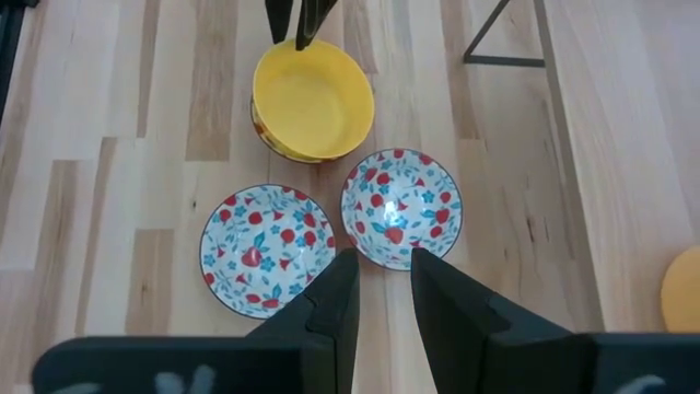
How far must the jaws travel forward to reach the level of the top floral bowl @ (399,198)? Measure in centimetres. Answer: 27.1 centimetres along the approach axis.
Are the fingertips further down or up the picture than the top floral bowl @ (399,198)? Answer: In the picture, the fingertips appear further down.
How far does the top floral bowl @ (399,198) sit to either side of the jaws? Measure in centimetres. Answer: About 4.0 centimetres to the right.
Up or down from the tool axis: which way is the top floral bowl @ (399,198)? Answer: Shift down.
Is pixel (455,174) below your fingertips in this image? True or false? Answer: False.
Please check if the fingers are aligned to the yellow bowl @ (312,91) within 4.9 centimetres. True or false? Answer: False.
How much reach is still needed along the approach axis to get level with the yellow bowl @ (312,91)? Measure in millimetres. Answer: 291 millimetres along the approach axis.
